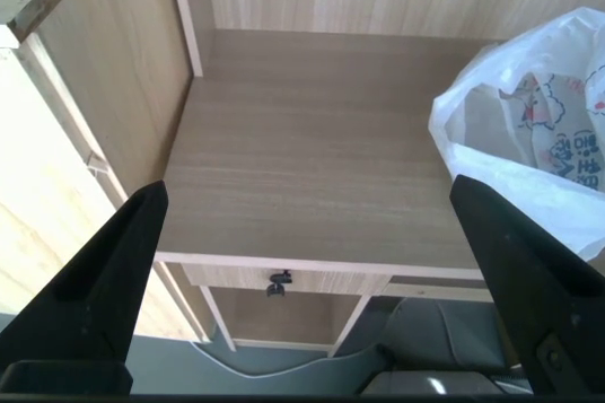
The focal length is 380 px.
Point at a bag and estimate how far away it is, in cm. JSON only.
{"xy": [545, 121], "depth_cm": 54.8}
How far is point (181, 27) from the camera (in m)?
0.56
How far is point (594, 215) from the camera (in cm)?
38.6
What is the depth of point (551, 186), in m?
0.38
